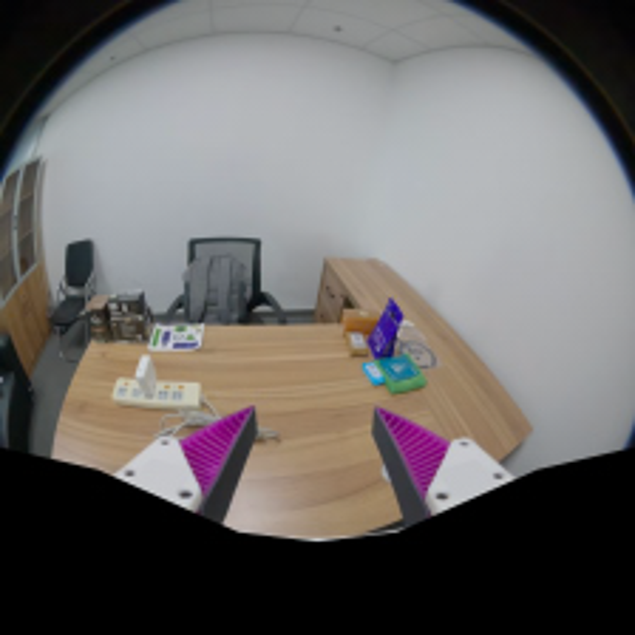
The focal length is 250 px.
Between the white charger at (140, 369) and the wooden table at (299, 364), the distance is 463 mm.
The purple box at (389, 330) is more remote from the camera than the white power strip at (168, 395) by 274 mm.
The white power strip at (168, 395) and pixel (466, 245) are 1339 mm apart.
The distance from the camera to the wooden cabinet at (369, 290) exceeds that to pixel (469, 211) by 328 mm.
Comparing the wooden table at (299, 364) and the white charger at (140, 369), the more distant object is the wooden table.
The estimated distance from the wooden cabinet at (369, 290) to the purple box at (389, 330) is 547 mm.
The black office chair at (253, 265) appears at a camera distance of 1300 mm.
